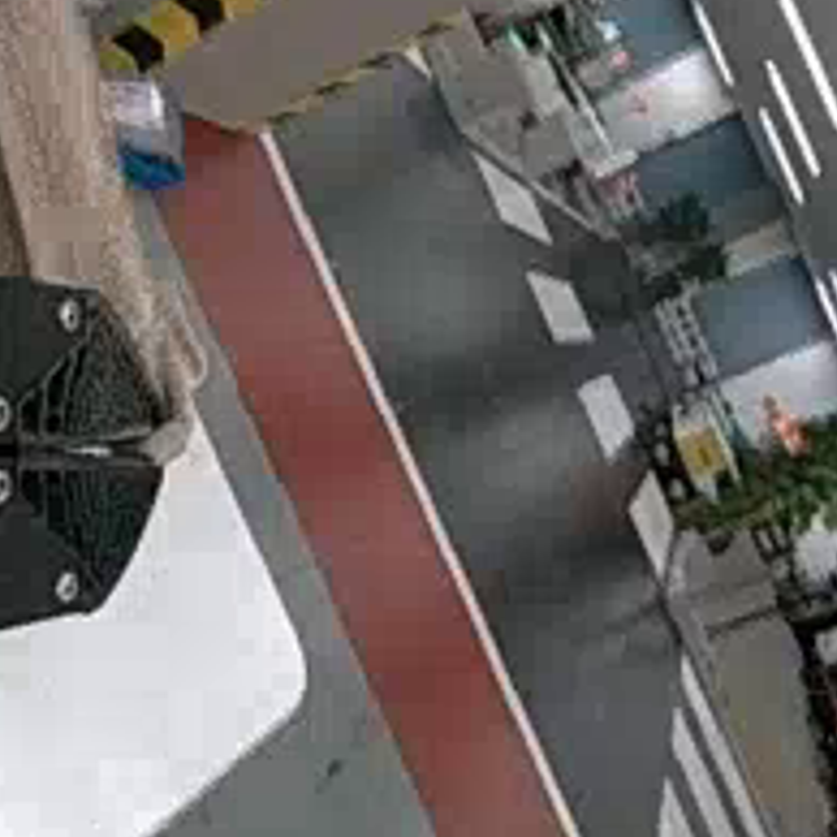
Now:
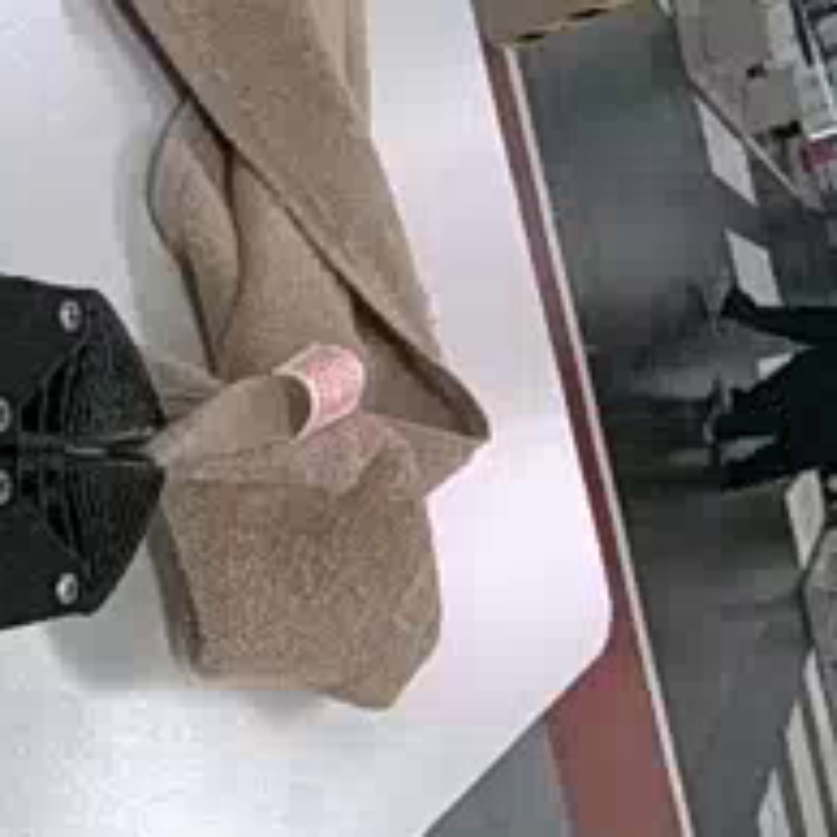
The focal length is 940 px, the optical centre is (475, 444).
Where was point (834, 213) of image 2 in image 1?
[631, 240]
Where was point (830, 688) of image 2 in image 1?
[708, 685]
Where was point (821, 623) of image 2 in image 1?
[688, 624]
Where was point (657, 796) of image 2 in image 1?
[547, 830]
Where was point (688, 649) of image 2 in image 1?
[554, 679]
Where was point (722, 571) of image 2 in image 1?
[577, 596]
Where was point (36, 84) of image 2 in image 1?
out of view
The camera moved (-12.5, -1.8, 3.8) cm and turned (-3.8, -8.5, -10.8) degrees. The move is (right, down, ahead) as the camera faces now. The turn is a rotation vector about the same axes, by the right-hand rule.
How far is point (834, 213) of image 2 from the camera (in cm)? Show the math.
Match in image 1: (631, 240)
Lens distortion: small
Corrected for the turn = (631, 240) rotated by (3.8, 8.5, 10.8) degrees = (826, 213)
Parallax in x = 826 - 834 = -8 px, too small to triangulate
Depth ≈ 1358.1 cm
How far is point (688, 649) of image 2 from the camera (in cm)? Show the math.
Match in image 1: (554, 679)
Lens distortion: small
Corrected for the turn = (554, 679) rotated by (3.8, 8.5, 10.8) degrees = (654, 642)
Parallax in x = 654 - 688 = -34 px
Pixels from centre = 654 - 475 = 179 px
Depth = (focal length · move right - pixels from centre · move ahead) / parallax = (940 · (-12.5) - 179 · 3.8) / (-34) = (-11750 - 680.2) / (-34) = -12430.2 / (-34) = 365.6 cm
